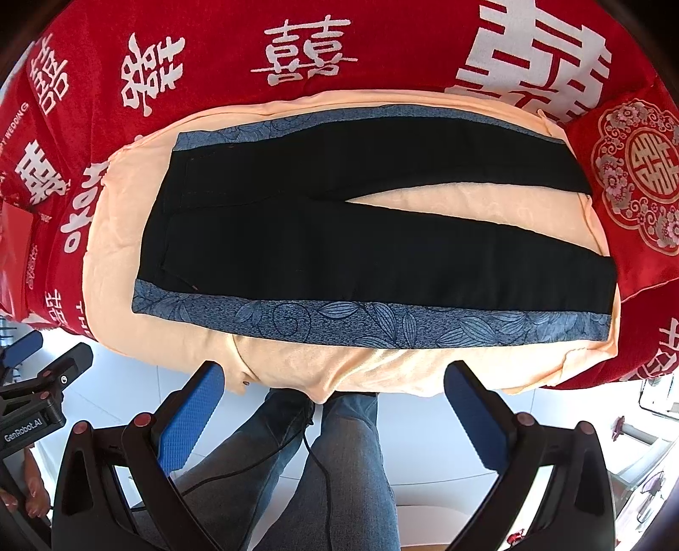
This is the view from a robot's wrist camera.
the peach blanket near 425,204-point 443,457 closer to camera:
The peach blanket near 425,204
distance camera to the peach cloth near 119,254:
0.394 metres
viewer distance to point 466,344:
0.311 metres
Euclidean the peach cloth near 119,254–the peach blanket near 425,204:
0.573 metres
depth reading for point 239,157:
0.394 metres
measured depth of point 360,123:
0.373 metres
